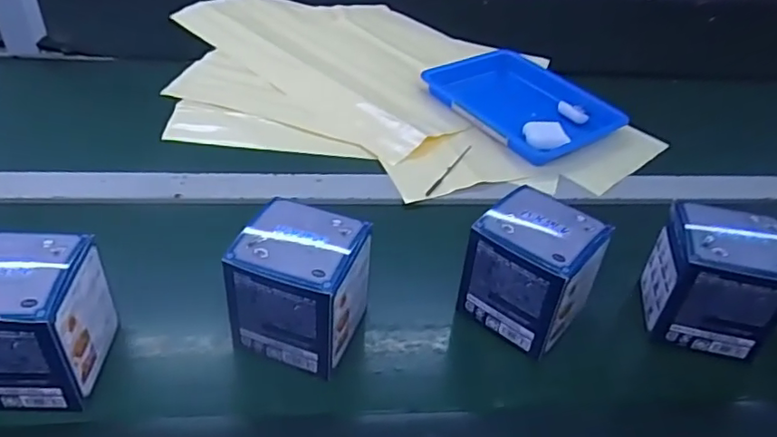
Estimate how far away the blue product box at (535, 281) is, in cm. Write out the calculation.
Opposite edges: (561, 202), (495, 333)
Real span ≈ 11.7 cm
Span in pixels = sqrt((561 - 495)^2 + (333 - 202)^2) = 147 px
Focal length ≈ 600 px
Depth = focal length * real span / span in pixels = 600 * 11.7 / 147 = 47.8 cm
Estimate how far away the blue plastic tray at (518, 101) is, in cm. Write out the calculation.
Opposite edges: (421, 74), (628, 122)
Real span ≈ 26.7 cm
Span in pixels = sqrt((628 - 421)^2 + (122 - 74)^2) = 212 px
Depth = focal length * real span / span in pixels = 600 * 26.7 / 212 = 75.6 cm
